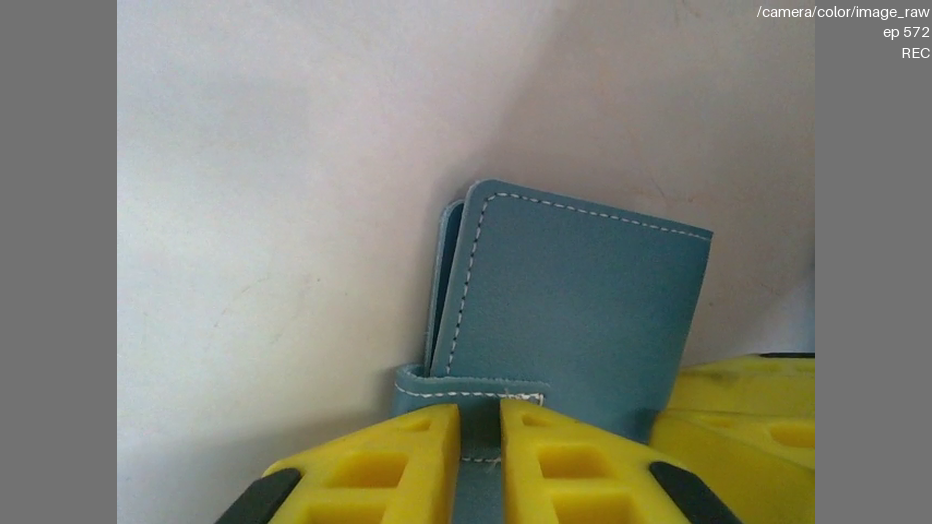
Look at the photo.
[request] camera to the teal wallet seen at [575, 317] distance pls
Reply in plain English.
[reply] The camera is 9.4 cm from the teal wallet seen at [575, 317].
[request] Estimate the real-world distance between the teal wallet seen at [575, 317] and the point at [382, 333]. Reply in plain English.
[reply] Roughly 4.2 cm in a straight line.
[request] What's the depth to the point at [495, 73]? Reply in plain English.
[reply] About 8.7 cm.
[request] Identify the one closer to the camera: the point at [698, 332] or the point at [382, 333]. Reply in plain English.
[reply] Closer: the point at [382, 333]
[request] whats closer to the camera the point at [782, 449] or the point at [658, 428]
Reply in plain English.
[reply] That's the point at [782, 449].
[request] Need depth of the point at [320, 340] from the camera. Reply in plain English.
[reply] It's roughly 8.2 cm from the lens.
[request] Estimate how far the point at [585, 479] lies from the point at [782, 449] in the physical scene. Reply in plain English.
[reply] About 4.4 cm apart.
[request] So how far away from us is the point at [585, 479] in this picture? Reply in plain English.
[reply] I'd say 6.1 cm.
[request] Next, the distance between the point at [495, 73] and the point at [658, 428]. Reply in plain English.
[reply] Just about 8.6 cm.
